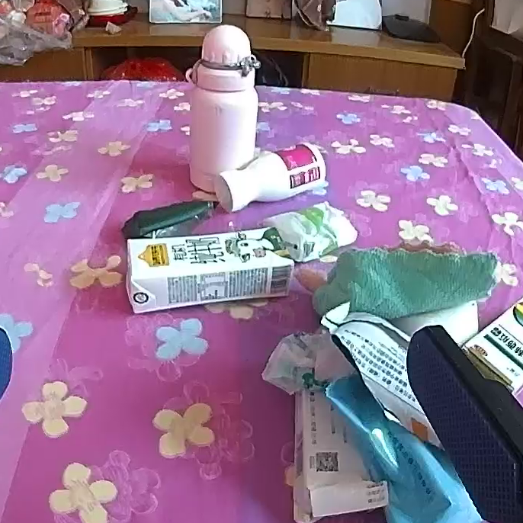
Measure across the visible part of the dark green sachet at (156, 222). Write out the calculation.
True span ≈ 8.2 cm
Opposite edges: (122, 230), (212, 211)
Span in pixels = √((212 - 122)² + (230 - 211)²) = 92 px
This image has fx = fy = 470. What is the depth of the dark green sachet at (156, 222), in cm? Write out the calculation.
Depth = focal length · true span / span in pixels = 470 · 8.2 / 92 = 41.9 cm
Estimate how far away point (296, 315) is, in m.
0.340
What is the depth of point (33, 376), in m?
0.283
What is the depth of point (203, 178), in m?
0.484
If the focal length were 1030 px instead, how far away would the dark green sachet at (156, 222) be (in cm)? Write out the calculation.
Depth = focal length · true span / span in pixels = 1030 · 8.2 / 92 = 91.8 cm
